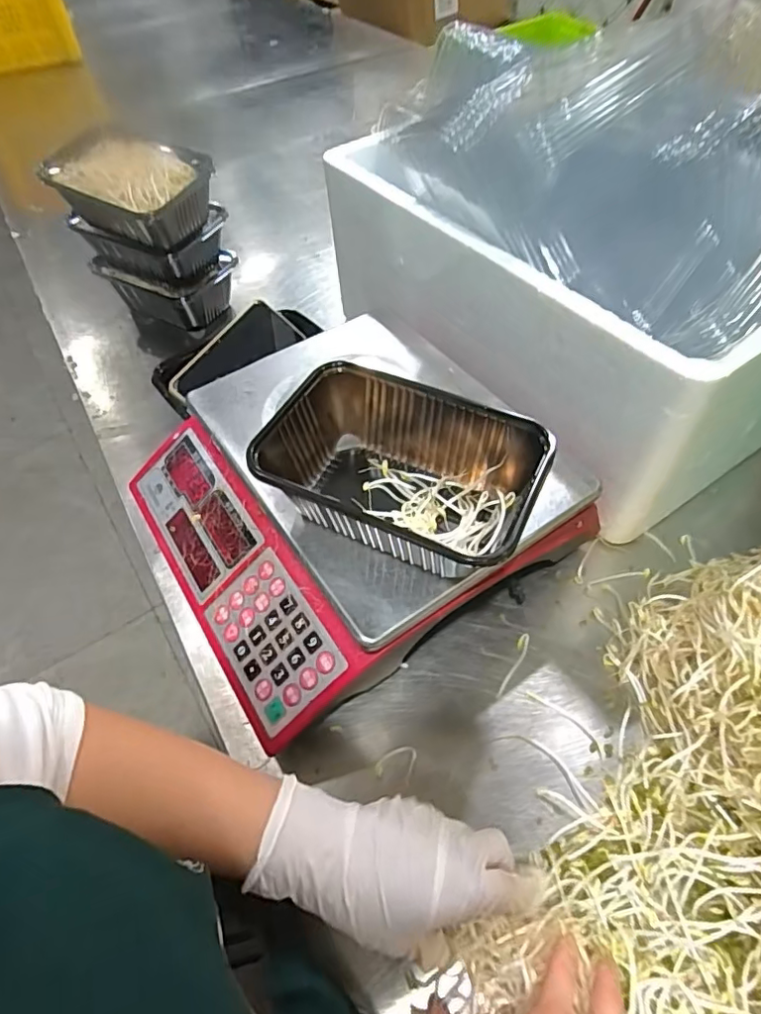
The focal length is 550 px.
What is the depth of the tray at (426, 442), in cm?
38.5
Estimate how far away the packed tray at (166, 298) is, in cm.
75.8
